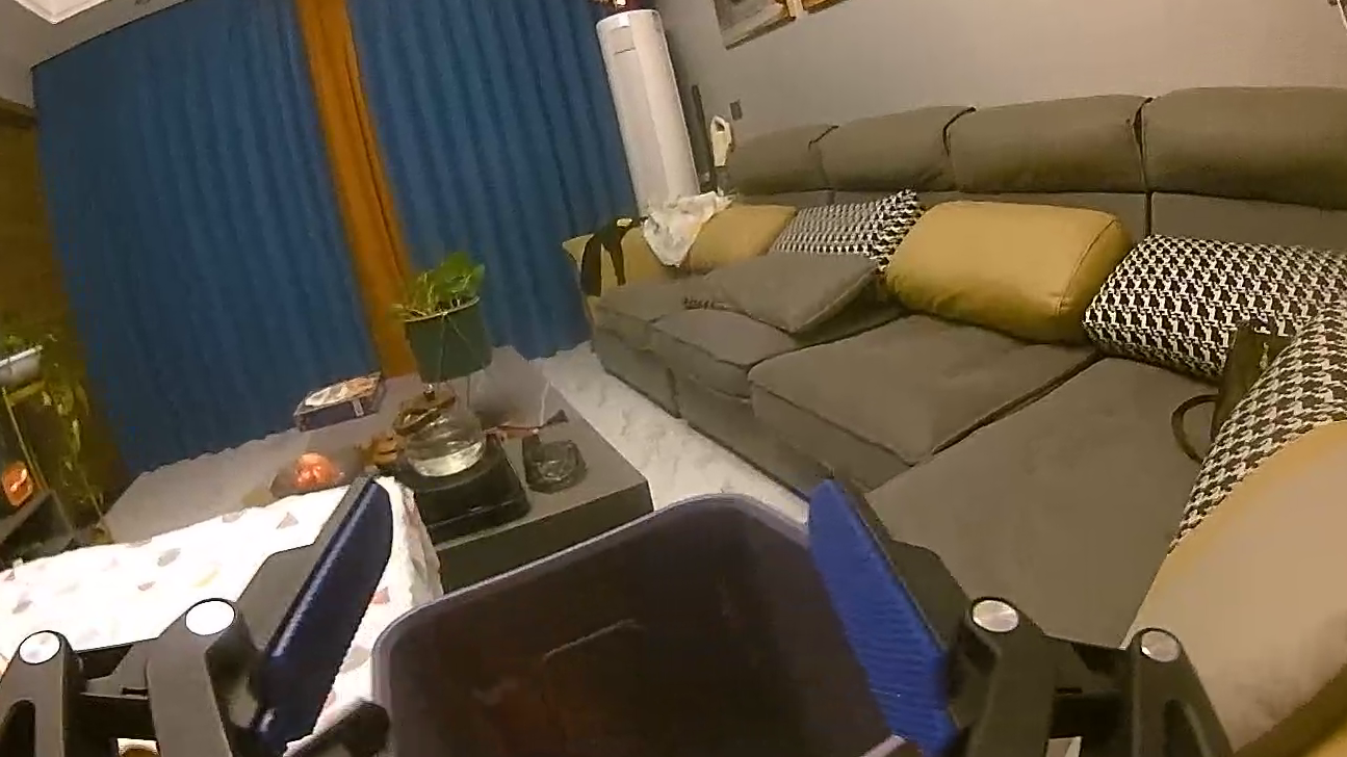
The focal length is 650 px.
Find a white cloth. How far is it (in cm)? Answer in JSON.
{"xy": [673, 224], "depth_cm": 262.8}
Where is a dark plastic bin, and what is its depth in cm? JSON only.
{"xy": [673, 655], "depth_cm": 35.8}
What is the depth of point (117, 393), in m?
2.708
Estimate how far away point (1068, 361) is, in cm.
101.6
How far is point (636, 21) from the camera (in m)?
2.982
